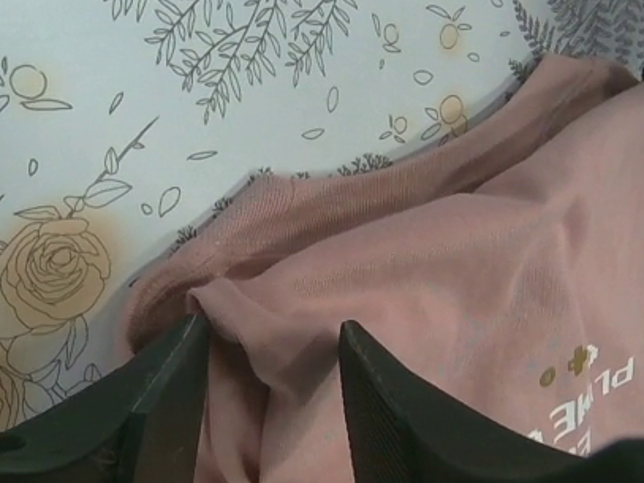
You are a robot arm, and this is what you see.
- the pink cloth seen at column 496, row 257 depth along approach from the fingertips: 3.6cm
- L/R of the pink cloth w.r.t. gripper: Right
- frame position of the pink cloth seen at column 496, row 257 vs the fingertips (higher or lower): Higher
